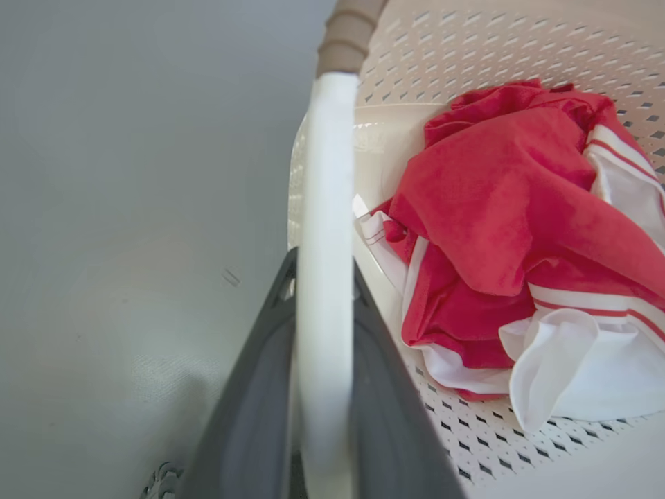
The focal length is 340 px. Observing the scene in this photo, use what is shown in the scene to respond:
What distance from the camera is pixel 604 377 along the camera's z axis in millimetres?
174

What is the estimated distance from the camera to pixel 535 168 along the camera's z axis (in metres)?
0.168

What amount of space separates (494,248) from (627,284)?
69 mm

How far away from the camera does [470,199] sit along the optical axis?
175 mm

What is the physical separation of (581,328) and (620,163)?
0.087 meters

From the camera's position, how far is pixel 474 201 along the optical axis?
17.4 centimetres

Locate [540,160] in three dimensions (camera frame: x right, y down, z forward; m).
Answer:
(0.106, -0.046, 0.178)

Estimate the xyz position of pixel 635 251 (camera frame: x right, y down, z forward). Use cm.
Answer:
(14.1, 0.1, 16.4)

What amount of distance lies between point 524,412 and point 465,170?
0.130 meters

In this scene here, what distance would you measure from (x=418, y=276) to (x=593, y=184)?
0.099m

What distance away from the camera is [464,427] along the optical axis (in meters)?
0.193

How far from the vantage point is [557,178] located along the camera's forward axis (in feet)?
0.548

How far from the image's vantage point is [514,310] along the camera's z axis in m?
0.204

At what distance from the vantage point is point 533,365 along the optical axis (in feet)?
0.574

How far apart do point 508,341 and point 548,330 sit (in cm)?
2.6

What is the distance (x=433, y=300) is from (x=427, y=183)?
0.071 meters

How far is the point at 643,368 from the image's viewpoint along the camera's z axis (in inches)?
7.00

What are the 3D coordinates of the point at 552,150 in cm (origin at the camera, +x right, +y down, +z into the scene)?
(11.3, -5.1, 17.9)
